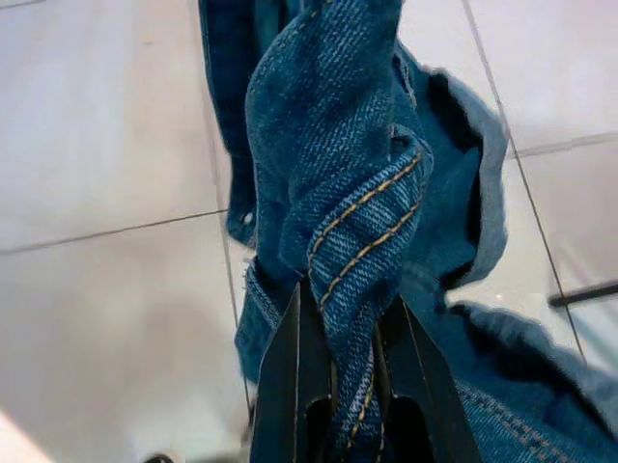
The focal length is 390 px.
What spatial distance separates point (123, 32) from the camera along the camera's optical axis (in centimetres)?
83.6

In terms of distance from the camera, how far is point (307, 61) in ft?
0.240

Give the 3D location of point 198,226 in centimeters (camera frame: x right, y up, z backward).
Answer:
(-20.3, 0.3, -71.1)

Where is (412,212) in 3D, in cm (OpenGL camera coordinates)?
(1.9, 0.3, -7.3)

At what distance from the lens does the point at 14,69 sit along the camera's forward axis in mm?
820

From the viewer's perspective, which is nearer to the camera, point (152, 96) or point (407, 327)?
point (407, 327)

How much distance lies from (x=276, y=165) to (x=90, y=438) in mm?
713

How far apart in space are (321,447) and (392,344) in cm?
2.1

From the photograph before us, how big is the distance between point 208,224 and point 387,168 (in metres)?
0.668

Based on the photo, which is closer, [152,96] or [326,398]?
[326,398]

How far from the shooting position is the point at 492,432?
3.86 inches

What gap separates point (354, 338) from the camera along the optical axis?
7.2 cm

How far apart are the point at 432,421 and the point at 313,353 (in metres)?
0.022

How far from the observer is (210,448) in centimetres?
60.3

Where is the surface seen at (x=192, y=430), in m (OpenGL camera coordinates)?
(-0.184, -0.318, -0.611)

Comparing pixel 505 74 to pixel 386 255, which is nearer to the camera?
pixel 386 255

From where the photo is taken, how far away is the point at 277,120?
8.2 centimetres

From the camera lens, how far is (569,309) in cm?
67.7

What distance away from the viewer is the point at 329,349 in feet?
0.234

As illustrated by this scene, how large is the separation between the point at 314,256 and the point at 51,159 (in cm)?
89.2
